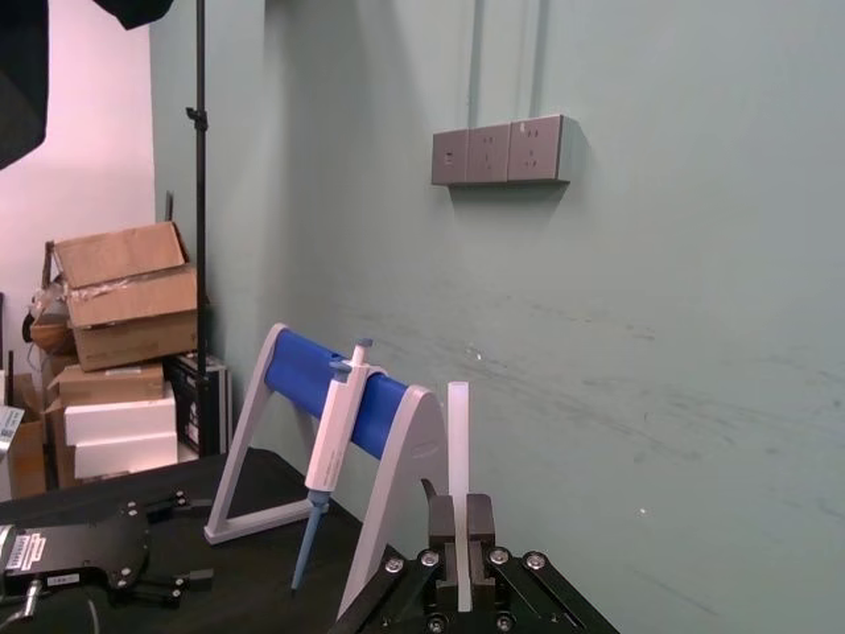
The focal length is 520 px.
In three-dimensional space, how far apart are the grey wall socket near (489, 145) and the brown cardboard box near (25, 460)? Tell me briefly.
About 76 inches apart.
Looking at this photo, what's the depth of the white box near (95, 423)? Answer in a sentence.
Its depth is about 62 inches.
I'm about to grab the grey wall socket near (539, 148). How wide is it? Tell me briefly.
roughly 3 inches
